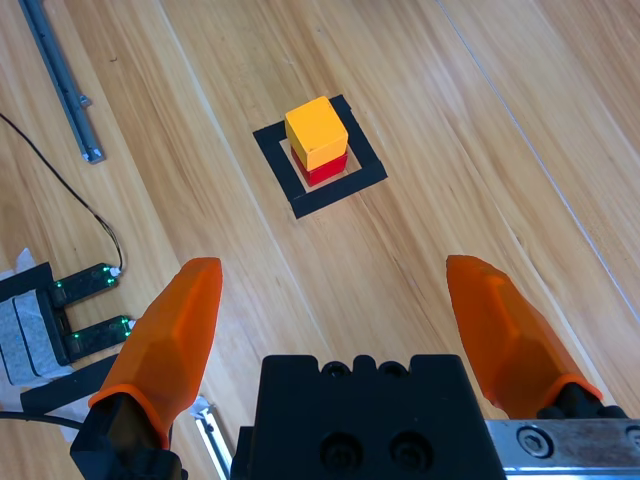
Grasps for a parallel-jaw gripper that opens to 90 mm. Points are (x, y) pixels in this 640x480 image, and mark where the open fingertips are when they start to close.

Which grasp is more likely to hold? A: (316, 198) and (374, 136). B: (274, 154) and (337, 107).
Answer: B

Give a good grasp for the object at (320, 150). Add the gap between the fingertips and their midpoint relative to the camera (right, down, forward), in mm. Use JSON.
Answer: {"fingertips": [[281, 164], [348, 123]], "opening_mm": 72, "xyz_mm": [-4, -93, 347]}

